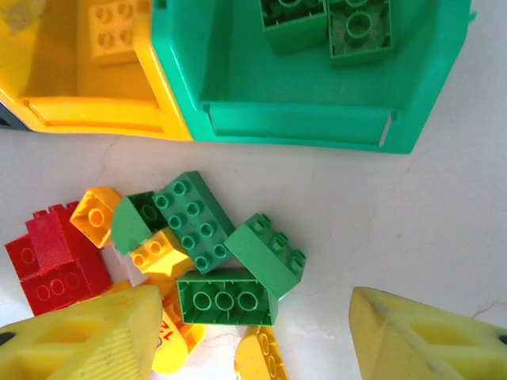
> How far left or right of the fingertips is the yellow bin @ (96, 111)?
9.7 cm left
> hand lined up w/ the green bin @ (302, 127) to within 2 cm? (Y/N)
N
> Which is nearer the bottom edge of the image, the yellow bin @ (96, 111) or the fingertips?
the fingertips
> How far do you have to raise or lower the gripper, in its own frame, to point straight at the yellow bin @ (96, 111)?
3.1 cm up
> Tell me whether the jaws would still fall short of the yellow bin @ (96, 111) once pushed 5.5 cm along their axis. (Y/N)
Y
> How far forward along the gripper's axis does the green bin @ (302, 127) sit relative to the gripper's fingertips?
9.1 cm
